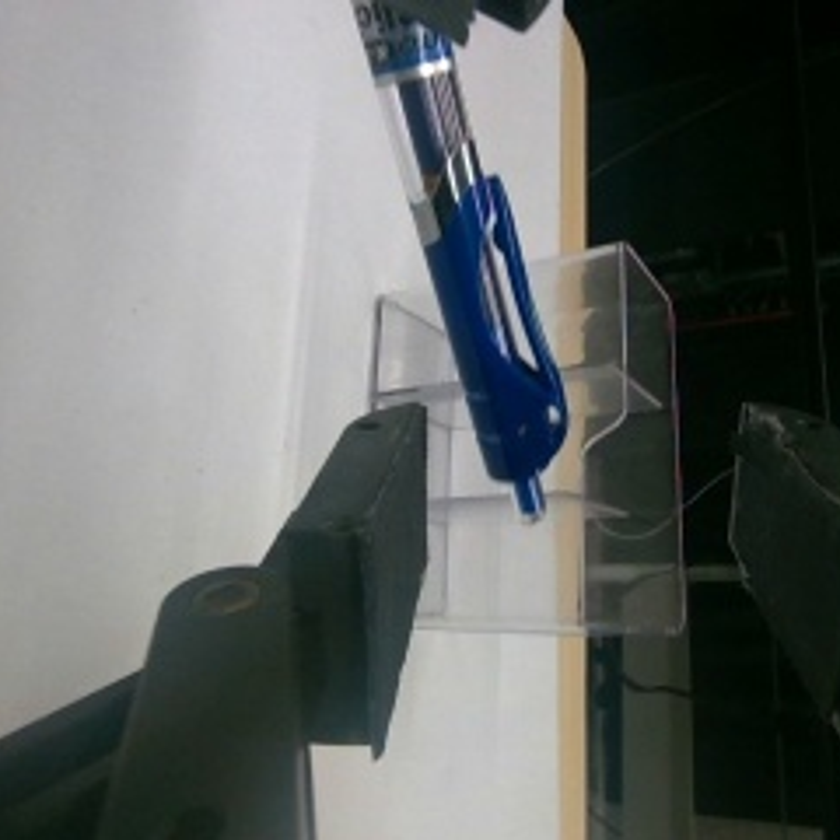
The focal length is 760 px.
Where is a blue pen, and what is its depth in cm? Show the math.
Pixel: (460, 204)
Edge pixels: (430, 265), (515, 240)
Size in pixels = √((515 - 430)² + (265 - 240)²) = 89 px
Physical size ≈ 1.3 cm
Depth = focal length × physical size / size in pixels = 760 × 1.3 / 89 = 11.1 cm
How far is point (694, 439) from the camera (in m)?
1.75
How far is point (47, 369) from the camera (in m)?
0.17
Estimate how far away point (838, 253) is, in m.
1.95
